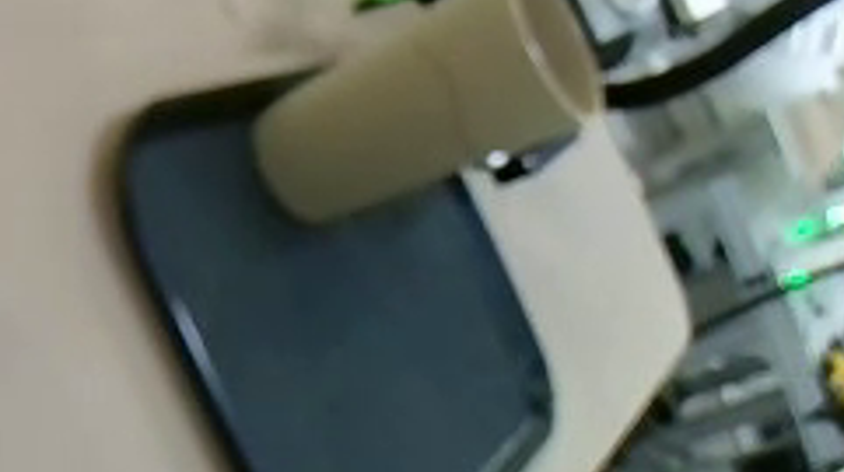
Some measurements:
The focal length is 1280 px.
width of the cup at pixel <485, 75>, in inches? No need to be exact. roughly 3 inches
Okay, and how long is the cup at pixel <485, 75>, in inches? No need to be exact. roughly 7 inches
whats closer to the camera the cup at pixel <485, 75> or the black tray the cup
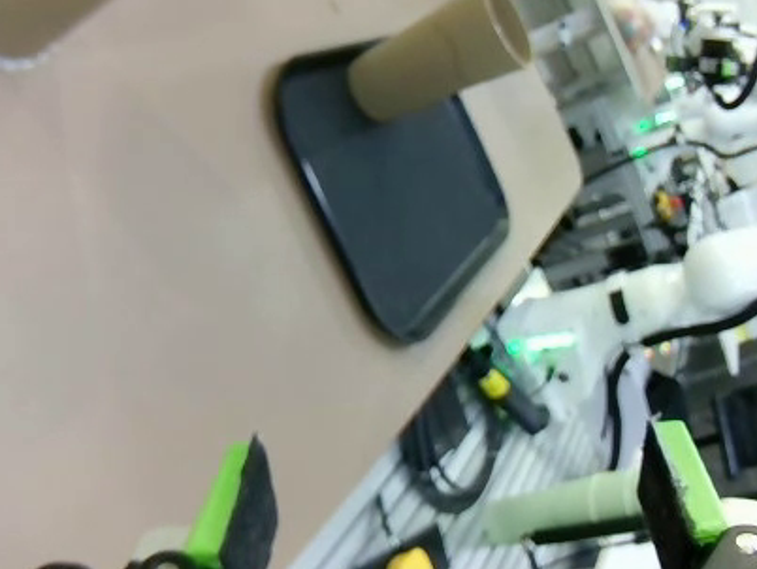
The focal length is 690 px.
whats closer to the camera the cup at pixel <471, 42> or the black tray the cup
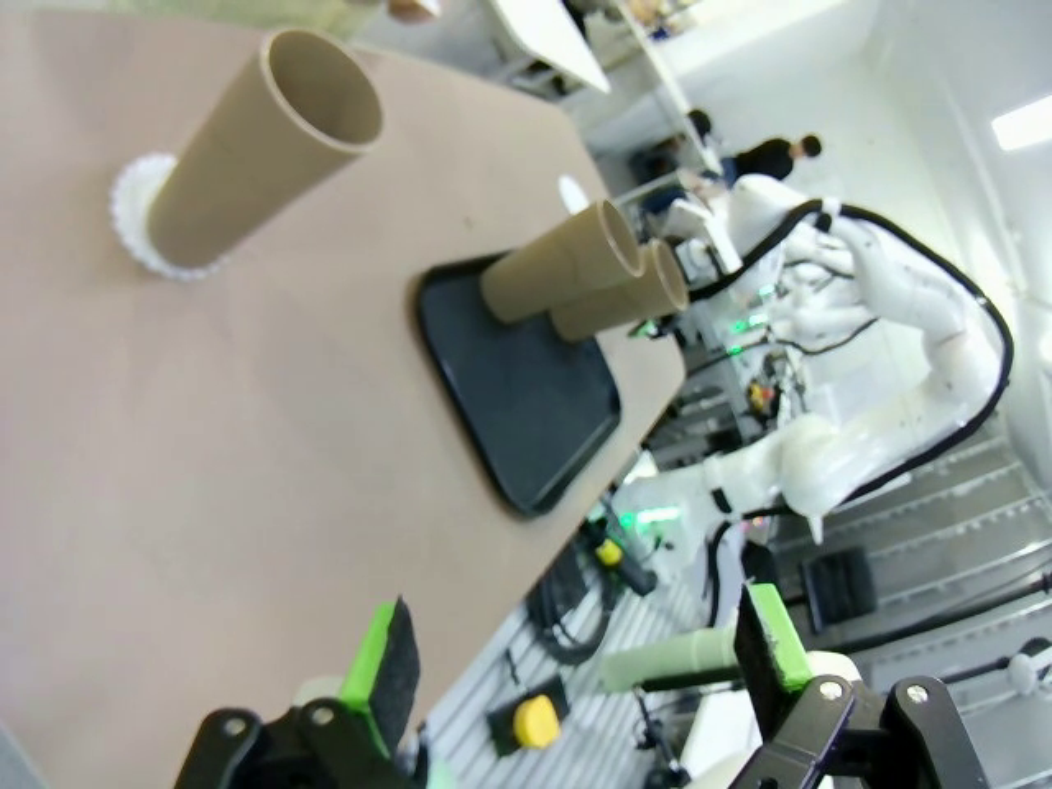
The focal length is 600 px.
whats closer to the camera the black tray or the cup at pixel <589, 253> the cup
